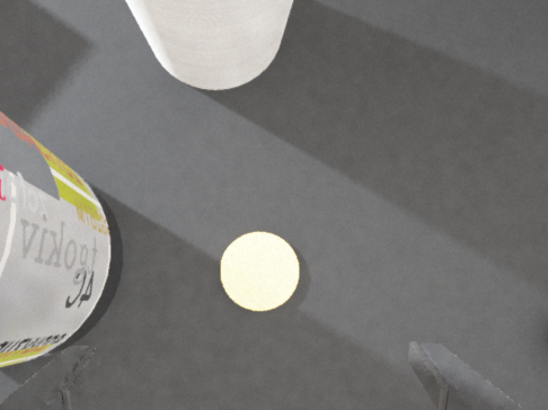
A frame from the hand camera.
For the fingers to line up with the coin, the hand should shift 0.2 centimeters to the right.
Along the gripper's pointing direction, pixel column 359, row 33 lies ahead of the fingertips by 8.6 centimeters.
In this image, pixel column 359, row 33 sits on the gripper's right.
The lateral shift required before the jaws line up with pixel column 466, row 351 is 6.7 centimeters to the right.
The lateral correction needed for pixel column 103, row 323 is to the left.
